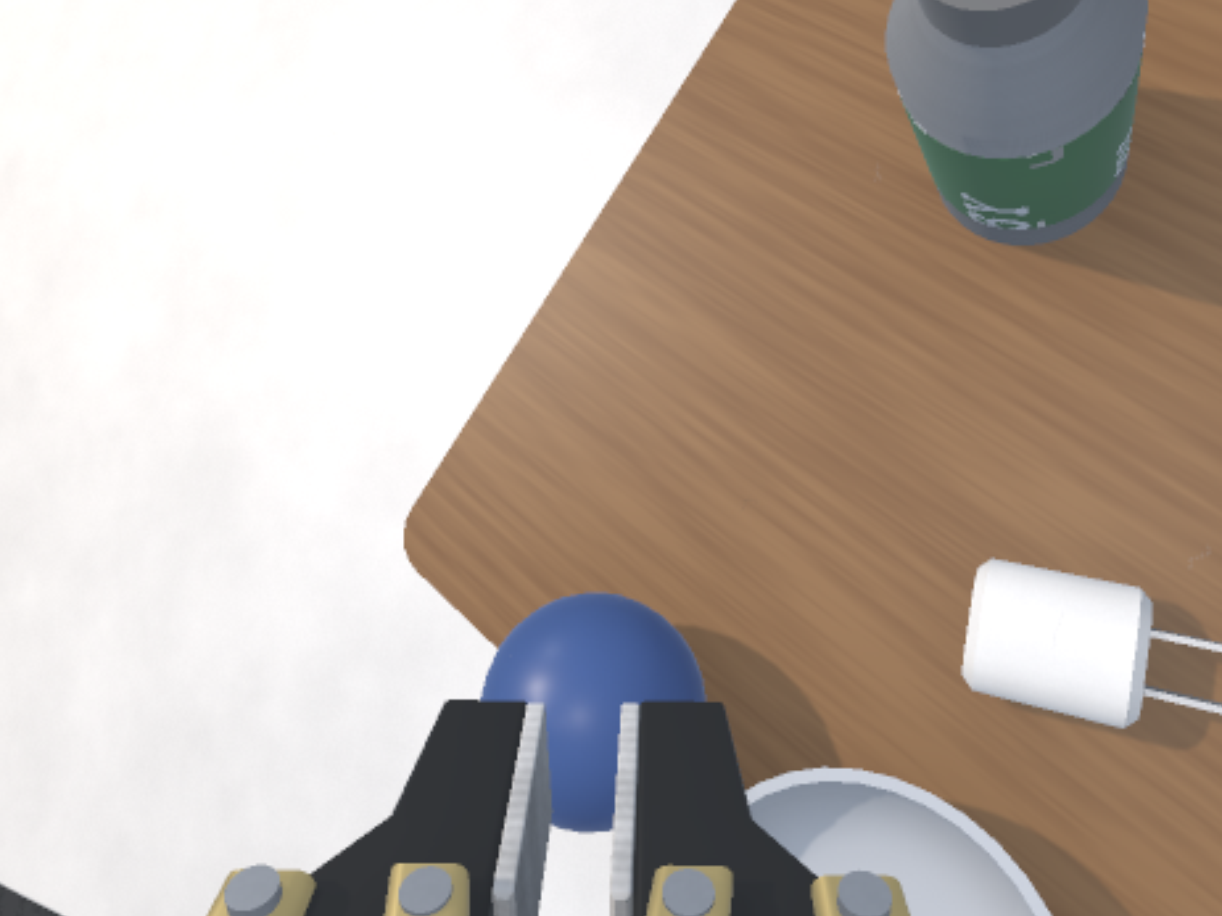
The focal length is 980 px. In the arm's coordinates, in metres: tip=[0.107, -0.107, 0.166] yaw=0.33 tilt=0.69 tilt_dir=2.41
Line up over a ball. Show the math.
Ball: pixel (587, 690)
Spot straight below the gripper: (857, 635)
Gap right in the image ≈ -0.051 m
Gap up in the image ≈ -0.010 m
Image right, in the arm's axes = (cos(yaw), sin(yaw)) = (cos(0.33), sin(0.33)) = (0.946, 0.324)
Image up, in the arm's axes = (-sin(yaw), cos(yaw)) = (-0.324, 0.946)
Move = gap right · image right + gap up · image up = -0.051 · (0.946, 0.324) + (-0.010) · (-0.324, 0.946) = (-0.045, -0.026) m
New position = tip + move = (0.107, -0.107) + (-0.045, -0.026) = (0.062, -0.133) m
Length of the move = √((-0.045)² + (-0.026)²) = 0.052 m
Lined up before the move (within 0.02 m)? 0.052 ≥ 0.02, so no
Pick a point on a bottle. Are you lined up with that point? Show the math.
Bottle: pixel (1017, 40)
Spot straight below the gripper: (857, 635)
Gap right in the image ≈ 0.051 m
Gap up in the image ≈ 0.107 m
Image right, in the arm's axes = (cos(yaw), sin(yaw)) = (cos(0.33), sin(0.33)) = (0.946, 0.324)
Image up, in the arm's axes = (-sin(yaw), cos(yaw)) = (-0.324, 0.946)
Move = gap right · image right + gap up · image up = 0.051 · (0.946, 0.324) + 0.107 · (-0.324, 0.946) = (0.014, 0.118) m
New position = tip + move = (0.107, -0.107) + (0.014, 0.118) = (0.121, 0.011) m
Length of the move = √(0.014² + 0.118²) = 0.119 m
Lined up (within 0.02 m)? 0.119 ≥ 0.02, so no
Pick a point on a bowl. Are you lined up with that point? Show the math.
Bowl: pixel (935, 867)
Spot straight below the gripper: (857, 635)
Gap right in the image ≈ 0.018 m
Gap up in the image ≈ -0.053 m
Image right, in the arm's axes = (cos(yaw), sin(yaw)) = (cos(0.33), sin(0.33)) = (0.946, 0.324)
Image up, in the arm's axes = (-sin(yaw), cos(yaw)) = (-0.324, 0.946)
Move = gap right · image right + gap up · image up = 0.018 · (0.946, 0.324) + (-0.053) · (-0.324, 0.946) = (0.034, -0.044) m
New position = tip + move = (0.107, -0.107) + (0.034, -0.044) = (0.141, -0.151) m
Length of the move = √(0.034² + (-0.044)²) = 0.056 m
Lined up (within 0.02 m)? 0.056 ≥ 0.02, so no
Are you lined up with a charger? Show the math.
Charger: pixel (1067, 645)
Spot straight below the gripper: (857, 635)
Gap right in the image ≈ 0.050 m
Gap up in the image ≈ 0.002 m
Image right, in the arm's axes = (cos(yaw), sin(yaw)) = (cos(0.33), sin(0.33)) = (0.946, 0.324)
Image up, in the arm's axes = (-sin(yaw), cos(yaw)) = (-0.324, 0.946)
Move = gap right · image right + gap up · image up = 0.050 · (0.946, 0.324) + 0.002 · (-0.324, 0.946) = (0.047, 0.018) m
New position = tip + move = (0.107, -0.107) + (0.047, 0.018) = (0.154, -0.089) m
Length of the move = √(0.047² + 0.018²) = 0.050 m
Lined up (within 0.02 m)? 0.050 ≥ 0.02, so no
